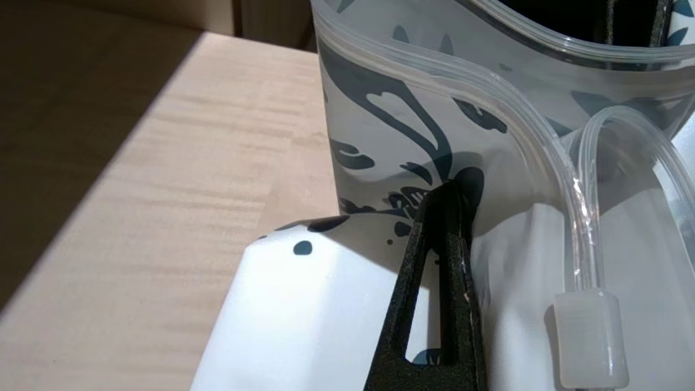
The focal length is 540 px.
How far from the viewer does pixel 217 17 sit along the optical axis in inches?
14.79

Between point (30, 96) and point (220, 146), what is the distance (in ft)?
0.36

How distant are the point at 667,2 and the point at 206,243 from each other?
0.680ft

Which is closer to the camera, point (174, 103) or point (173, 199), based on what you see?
point (173, 199)

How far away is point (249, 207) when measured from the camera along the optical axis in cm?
27.6

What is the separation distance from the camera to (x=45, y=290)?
0.23m

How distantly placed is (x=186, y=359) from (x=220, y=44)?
22.8 cm

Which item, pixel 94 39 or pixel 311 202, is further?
pixel 94 39

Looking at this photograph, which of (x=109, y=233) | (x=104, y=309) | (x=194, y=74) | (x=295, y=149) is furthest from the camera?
(x=194, y=74)

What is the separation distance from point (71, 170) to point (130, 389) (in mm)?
126

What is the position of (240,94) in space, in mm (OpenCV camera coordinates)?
(-63, -61, 339)

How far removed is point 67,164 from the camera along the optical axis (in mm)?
286

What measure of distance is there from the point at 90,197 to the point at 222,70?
0.402ft

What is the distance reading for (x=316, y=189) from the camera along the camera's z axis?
0.29 m

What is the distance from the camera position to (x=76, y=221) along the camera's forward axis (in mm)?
261

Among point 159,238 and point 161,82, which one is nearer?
point 159,238

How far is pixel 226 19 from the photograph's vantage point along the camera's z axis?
14.77 inches

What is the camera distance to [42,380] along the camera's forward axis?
208mm

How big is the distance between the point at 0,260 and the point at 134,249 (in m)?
0.05

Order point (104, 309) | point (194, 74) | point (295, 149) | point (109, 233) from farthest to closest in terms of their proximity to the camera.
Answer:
point (194, 74)
point (295, 149)
point (109, 233)
point (104, 309)

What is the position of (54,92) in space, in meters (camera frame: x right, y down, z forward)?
(-0.161, -0.057, 0.325)

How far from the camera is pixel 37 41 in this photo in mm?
357

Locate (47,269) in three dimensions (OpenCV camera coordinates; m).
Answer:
(-0.125, 0.032, 0.242)
